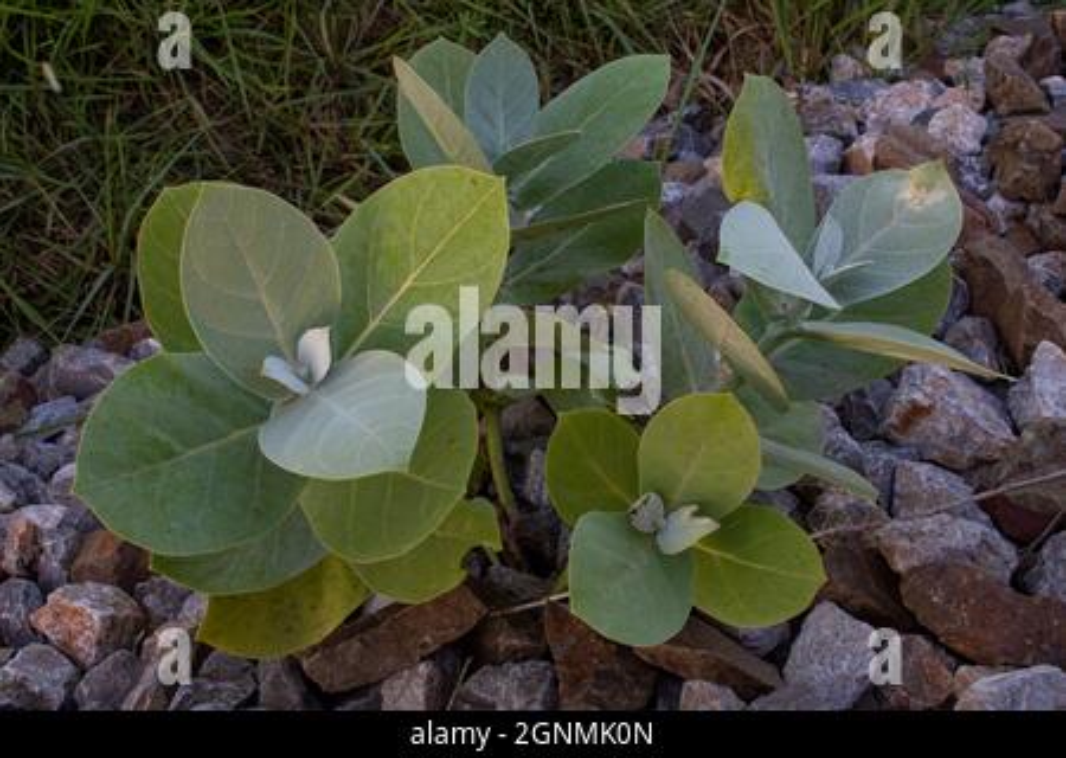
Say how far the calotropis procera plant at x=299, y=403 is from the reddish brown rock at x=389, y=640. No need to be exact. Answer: 0.3 m
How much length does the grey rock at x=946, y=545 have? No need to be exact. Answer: 0.1 m
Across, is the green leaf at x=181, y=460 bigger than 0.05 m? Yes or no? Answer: yes
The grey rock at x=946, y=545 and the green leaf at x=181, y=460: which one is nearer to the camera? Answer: the green leaf
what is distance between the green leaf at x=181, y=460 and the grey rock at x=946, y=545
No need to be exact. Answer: 0.6 m
